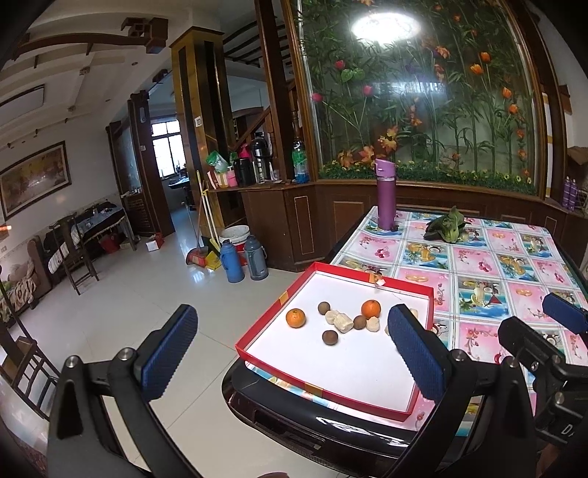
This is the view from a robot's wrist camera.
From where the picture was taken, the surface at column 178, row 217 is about 3875mm away.
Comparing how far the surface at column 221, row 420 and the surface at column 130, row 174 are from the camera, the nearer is the surface at column 221, row 420.
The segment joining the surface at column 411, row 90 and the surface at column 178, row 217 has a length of 4081mm.
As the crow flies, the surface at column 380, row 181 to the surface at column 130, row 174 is 4305mm.
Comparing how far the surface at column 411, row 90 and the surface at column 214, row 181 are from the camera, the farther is the surface at column 214, row 181.
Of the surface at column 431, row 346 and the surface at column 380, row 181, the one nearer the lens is the surface at column 431, row 346.
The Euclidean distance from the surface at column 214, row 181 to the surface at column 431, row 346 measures 2066mm.
